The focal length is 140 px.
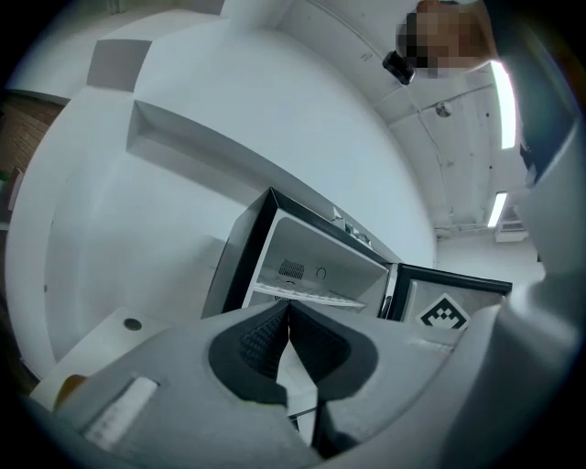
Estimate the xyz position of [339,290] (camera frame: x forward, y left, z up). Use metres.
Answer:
(0.453, -0.166, -0.206)

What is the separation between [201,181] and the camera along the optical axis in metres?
0.49

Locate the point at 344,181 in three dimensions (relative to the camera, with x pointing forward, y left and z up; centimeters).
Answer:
(67.9, -27.6, 26.8)

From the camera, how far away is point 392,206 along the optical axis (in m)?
1.01

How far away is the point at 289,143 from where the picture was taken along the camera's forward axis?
0.52 m

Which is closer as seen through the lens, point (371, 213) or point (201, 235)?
point (201, 235)

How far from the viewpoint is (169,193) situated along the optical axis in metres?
0.42

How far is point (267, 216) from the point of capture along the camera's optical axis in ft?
0.57

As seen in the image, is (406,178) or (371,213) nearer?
(371,213)

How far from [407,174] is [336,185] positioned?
169.4 centimetres

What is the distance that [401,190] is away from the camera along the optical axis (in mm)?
1204

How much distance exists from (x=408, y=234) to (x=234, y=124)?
68.90 inches

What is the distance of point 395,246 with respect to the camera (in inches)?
39.69

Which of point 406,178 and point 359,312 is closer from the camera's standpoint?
point 359,312

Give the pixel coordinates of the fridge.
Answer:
(311, 276)

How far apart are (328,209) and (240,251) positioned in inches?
23.45

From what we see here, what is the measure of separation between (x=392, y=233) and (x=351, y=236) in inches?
39.48

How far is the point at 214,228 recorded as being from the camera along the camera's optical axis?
0.51m
